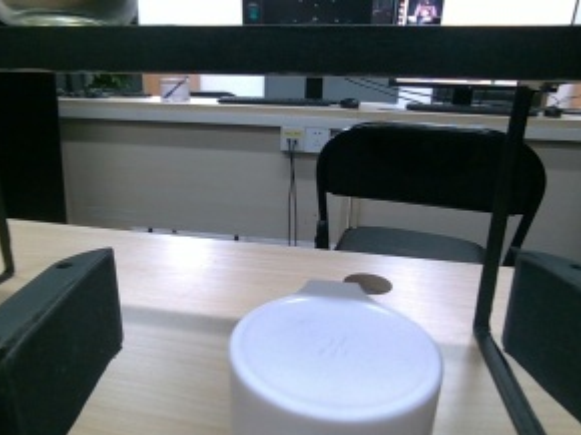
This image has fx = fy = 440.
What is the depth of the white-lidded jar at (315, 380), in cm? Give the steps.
Real span ≈ 5.3 cm
Endpoints: (231, 380), (439, 380)
Apparent span = 439 − 231 = 208 px
Depth = focal length × real span / apparent span = 440 × 5.3 / 208 = 11.2 cm
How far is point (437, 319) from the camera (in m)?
0.388
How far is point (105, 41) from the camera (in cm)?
15.4
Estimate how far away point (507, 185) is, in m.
0.329
